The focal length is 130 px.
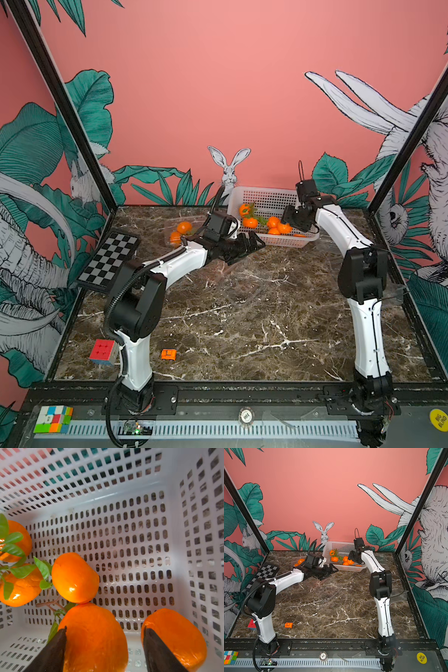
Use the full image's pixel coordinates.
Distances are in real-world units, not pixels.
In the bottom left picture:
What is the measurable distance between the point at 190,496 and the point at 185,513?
16mm

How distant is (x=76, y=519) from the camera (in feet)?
0.654

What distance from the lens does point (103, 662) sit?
3.42 inches

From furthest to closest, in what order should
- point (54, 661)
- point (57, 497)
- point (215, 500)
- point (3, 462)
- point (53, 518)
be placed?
point (53, 518)
point (57, 497)
point (3, 462)
point (215, 500)
point (54, 661)

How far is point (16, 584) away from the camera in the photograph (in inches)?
6.16

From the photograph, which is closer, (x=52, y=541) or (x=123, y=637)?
(x=123, y=637)

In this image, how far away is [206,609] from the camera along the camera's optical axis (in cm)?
12.4

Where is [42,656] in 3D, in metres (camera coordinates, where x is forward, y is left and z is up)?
(0.063, 0.037, -0.048)

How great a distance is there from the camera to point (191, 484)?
13.0 cm

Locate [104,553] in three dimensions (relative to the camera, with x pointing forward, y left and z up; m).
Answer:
(0.184, 0.011, 0.009)

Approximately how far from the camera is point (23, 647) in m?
0.183

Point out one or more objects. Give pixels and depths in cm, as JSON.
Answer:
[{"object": "white basket", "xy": [120, 506], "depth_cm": 18.0}]

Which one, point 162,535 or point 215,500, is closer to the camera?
point 215,500

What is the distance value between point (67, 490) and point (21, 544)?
0.331ft

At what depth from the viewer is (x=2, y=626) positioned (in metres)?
0.204

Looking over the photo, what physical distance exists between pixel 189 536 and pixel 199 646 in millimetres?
96

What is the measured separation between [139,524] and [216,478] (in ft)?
0.282

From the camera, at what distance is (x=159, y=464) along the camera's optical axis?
5.85 inches
